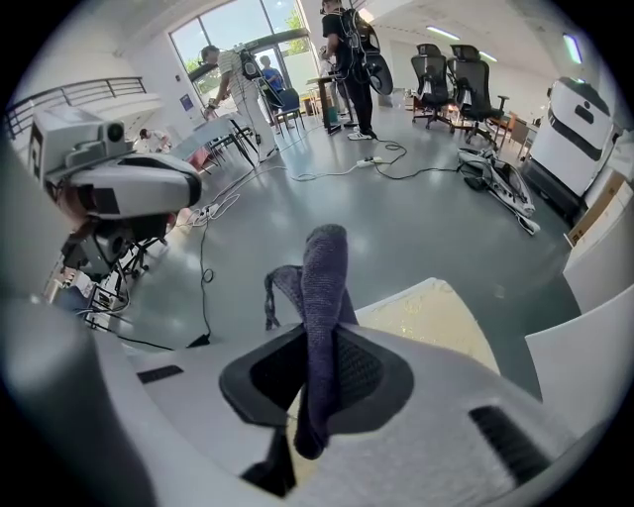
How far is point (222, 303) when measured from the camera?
2.116 feet

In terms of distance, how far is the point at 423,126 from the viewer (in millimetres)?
1519

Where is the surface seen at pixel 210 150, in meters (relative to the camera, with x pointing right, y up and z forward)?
(-2.193, 1.943, 2.285)

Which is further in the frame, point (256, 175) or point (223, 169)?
point (223, 169)

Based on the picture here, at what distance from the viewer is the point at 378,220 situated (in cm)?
72.0

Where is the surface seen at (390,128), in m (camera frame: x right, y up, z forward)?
(0.963, 1.592, 1.575)

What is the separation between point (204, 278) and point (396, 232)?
1.109 meters

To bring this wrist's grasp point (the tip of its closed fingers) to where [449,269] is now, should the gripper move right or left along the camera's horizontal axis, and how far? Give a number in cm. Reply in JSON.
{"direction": "right", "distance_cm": 53.4}

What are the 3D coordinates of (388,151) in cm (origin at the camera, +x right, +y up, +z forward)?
(63.7, 87.4, 115.4)

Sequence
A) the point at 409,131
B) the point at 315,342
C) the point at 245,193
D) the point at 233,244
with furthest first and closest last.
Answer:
the point at 409,131 → the point at 245,193 → the point at 233,244 → the point at 315,342

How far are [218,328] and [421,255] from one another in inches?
38.35

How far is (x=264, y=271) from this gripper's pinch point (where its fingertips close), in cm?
65.2

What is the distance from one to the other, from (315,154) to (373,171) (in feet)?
2.373

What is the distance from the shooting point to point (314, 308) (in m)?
0.097

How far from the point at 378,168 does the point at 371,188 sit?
273 mm

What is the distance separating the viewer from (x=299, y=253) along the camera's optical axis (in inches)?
27.94

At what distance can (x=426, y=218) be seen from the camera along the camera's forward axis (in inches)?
25.75

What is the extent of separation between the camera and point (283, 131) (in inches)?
102.21

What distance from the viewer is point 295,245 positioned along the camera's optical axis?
0.749m

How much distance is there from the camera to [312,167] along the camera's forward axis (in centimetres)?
123.1

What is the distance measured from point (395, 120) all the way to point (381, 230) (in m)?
2.456

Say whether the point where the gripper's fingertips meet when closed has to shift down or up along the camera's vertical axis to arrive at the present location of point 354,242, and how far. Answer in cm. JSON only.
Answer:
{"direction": "up", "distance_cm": 7.2}

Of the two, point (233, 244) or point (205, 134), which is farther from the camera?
point (205, 134)

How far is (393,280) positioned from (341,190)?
654 millimetres

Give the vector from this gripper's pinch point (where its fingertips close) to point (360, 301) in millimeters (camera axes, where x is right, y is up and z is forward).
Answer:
(158, -152, 414)

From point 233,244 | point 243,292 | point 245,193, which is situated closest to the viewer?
point 243,292

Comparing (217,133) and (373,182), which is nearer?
(373,182)
